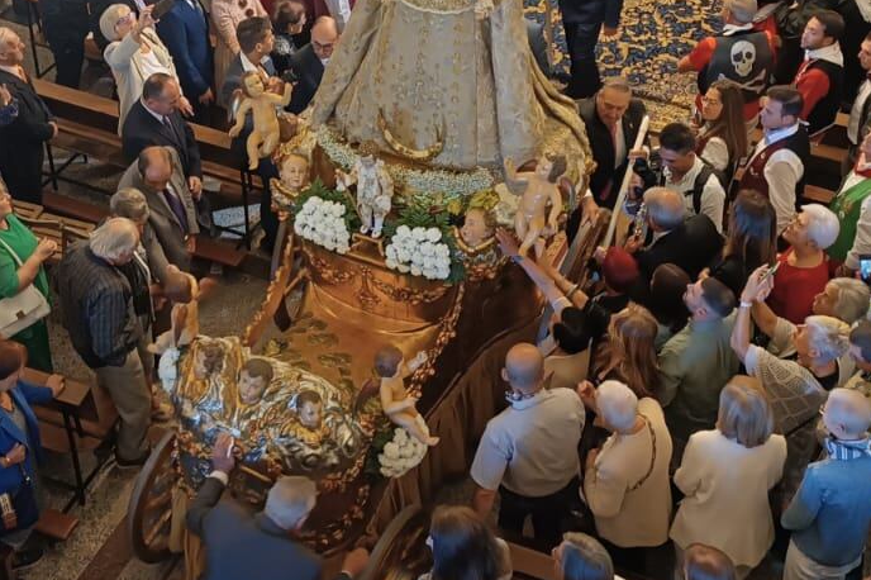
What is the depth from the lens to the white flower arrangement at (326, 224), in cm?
660.9
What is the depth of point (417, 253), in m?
6.395
